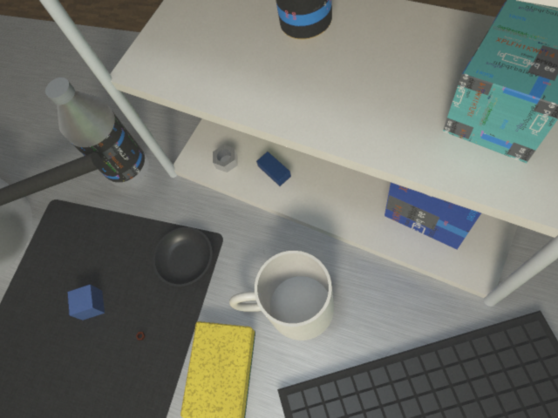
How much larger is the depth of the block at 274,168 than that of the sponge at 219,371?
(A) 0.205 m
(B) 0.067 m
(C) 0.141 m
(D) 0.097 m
(D) 0.097 m
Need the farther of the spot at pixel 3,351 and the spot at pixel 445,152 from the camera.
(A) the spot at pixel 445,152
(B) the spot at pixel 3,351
(B) the spot at pixel 3,351
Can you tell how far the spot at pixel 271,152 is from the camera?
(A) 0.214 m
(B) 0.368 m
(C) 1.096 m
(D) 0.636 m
(D) 0.636 m
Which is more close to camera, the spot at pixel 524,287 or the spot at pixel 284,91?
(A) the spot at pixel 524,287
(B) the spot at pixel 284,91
(B) the spot at pixel 284,91
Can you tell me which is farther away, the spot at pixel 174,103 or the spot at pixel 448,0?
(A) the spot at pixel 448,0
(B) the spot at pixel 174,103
(A) the spot at pixel 448,0
